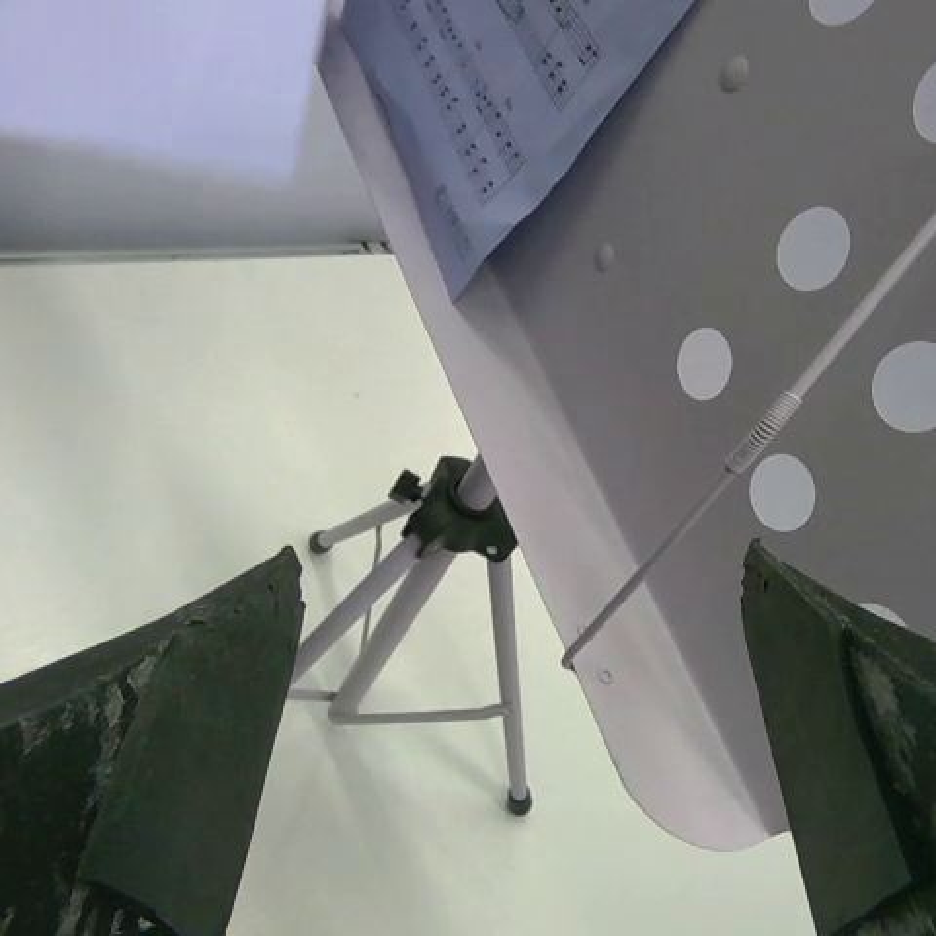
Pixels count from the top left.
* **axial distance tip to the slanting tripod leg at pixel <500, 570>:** 15.1 cm.
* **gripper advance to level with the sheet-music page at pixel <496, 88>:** 18.6 cm.
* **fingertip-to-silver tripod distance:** 24.2 cm.
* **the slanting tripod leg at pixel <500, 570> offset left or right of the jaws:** 2.1 cm left.
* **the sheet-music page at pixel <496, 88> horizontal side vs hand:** Left.
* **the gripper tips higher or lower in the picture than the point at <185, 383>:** Lower.
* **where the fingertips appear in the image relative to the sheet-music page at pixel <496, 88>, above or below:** Below.
